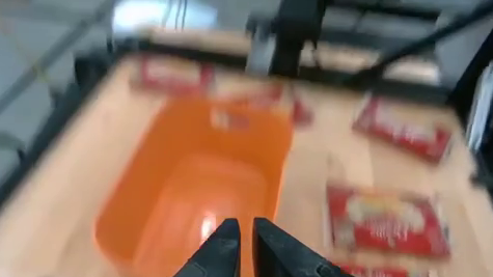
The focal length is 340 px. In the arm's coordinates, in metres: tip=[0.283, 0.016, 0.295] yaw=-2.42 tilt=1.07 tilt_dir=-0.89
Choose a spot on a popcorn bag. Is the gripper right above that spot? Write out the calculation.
Popcorn bag: pixel (385, 221)
Spot straight below the gripper: below the picture
Gap right in the picture ≈ 0.250 m
Gap up in the picture ≈ 0.207 m
Picture right, in the arm's axes = (cos(yaw), sin(yaw)) = (cos(-2.42), sin(-2.42)) = (-0.751, -0.661)
Picture up, in the arm's axes = (-sin(yaw), cos(yaw)) = (0.661, -0.751)
Move = gap right × picture right + gap up × picture up = 0.250 × (-0.751, -0.661) + 0.207 × (0.661, -0.751) = (-0.051, -0.321) m
Target = tip + move = (0.283, 0.016) + (-0.051, -0.321) = (0.232, -0.305) m
Distance to move = √((-0.051)² + (-0.321)²) = 0.325 m
Lined up (within 0.02 m)? 0.325 ≥ 0.02, so no
